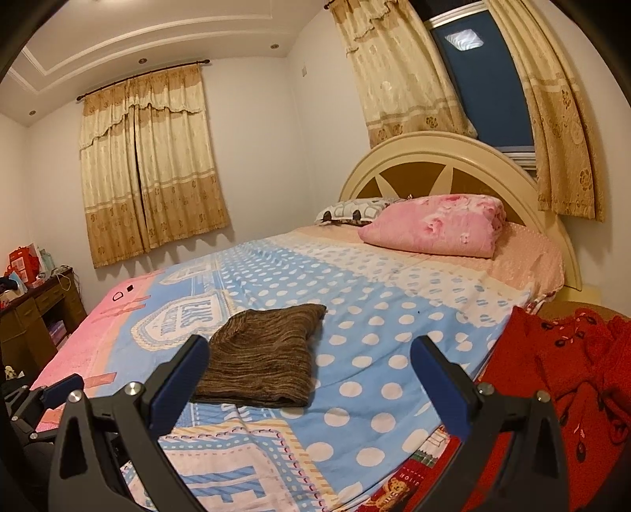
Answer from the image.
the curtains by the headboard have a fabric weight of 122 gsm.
Are the camera and the cream headboard at (454, 157) separated by more than 200 centimeters?
Answer: no
Relative to the camera, is the patterned pillow at (351, 211) farther off than the point at (369, 439)?
Answer: yes
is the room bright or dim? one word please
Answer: bright
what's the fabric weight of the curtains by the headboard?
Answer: 122 gsm
I'm wondering how far the cream headboard at (454, 157) is from the patterned pillow at (351, 211). Measure in centimeters.
Answer: 65.3
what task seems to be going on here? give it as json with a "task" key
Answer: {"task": "folding or tidying clothes on a bed"}
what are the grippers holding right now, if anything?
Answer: nothing, they're empty
Estimate how far from the lens the pink pillow at (437, 224) is. Measure in centimeters.
Answer: 70.4
